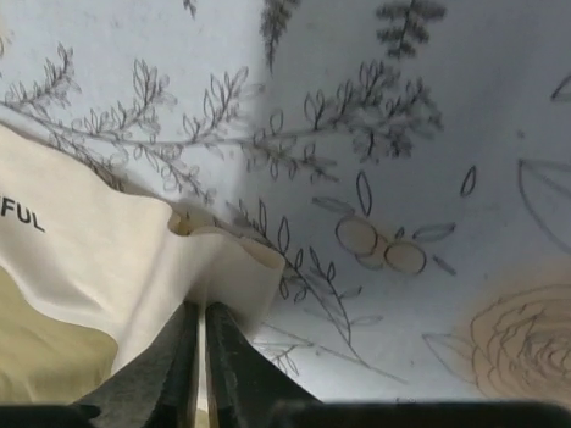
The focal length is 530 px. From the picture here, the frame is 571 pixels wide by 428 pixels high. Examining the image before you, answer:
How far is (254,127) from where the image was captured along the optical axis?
4.27 inches

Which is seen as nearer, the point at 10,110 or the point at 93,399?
the point at 93,399

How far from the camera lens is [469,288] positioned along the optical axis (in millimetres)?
109

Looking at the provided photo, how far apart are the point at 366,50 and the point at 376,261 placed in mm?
44

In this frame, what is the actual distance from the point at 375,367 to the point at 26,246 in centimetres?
11.7

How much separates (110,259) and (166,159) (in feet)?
0.156

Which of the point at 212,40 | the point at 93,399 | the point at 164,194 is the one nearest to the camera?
the point at 93,399

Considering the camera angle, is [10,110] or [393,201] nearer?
[393,201]

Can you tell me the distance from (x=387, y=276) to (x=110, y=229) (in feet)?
0.255

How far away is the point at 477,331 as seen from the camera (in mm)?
114

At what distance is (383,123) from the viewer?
0.319ft

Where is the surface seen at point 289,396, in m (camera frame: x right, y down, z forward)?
(0.001, 0.029, 0.081)

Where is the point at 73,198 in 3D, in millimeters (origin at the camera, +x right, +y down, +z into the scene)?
(-61, -5, 145)

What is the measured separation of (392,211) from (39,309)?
135 millimetres

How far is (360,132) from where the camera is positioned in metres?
0.100

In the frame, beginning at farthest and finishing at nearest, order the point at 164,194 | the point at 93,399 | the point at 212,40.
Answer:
the point at 164,194
the point at 212,40
the point at 93,399

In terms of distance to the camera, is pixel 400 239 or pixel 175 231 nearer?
pixel 400 239

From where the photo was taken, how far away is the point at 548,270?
3.95 inches

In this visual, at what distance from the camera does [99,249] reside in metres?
0.153

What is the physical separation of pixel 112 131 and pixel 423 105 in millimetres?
72

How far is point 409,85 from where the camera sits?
0.301 feet

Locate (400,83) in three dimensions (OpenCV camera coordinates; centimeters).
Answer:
(1.8, -2.1, 9.2)

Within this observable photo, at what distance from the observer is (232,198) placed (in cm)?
12.1
